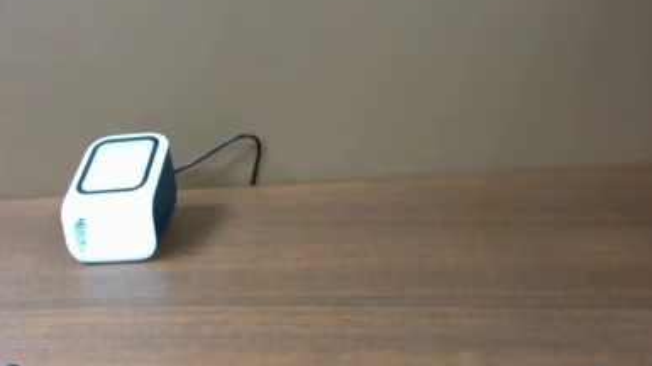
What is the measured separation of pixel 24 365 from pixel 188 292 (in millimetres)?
132

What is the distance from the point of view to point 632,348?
14.01 inches

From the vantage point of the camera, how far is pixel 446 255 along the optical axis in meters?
0.471

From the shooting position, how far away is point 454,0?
54.6 cm

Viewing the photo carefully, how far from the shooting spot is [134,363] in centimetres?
37.4

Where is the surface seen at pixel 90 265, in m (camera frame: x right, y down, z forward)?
(-0.222, 0.078, 0.503)

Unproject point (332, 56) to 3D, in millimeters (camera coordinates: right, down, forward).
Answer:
(6, -131, 575)

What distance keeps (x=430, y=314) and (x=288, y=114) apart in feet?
0.956

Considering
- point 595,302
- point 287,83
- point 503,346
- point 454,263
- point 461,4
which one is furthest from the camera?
point 287,83

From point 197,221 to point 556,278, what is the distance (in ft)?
1.115

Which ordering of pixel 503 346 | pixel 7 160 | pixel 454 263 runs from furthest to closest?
1. pixel 7 160
2. pixel 454 263
3. pixel 503 346

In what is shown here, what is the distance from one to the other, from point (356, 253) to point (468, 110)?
0.214m

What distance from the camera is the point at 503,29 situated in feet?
1.821

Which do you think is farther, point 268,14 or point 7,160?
point 7,160

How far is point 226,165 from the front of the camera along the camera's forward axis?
63.8 cm

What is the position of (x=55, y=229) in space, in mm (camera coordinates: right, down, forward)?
(-295, 51, 577)

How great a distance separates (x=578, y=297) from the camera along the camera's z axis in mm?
406

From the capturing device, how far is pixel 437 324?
38.9 cm

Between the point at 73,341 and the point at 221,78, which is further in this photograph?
the point at 221,78

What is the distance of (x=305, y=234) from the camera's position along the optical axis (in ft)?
1.706

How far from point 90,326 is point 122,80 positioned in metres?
0.294

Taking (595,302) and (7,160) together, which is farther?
(7,160)

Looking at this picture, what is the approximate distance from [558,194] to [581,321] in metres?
0.199
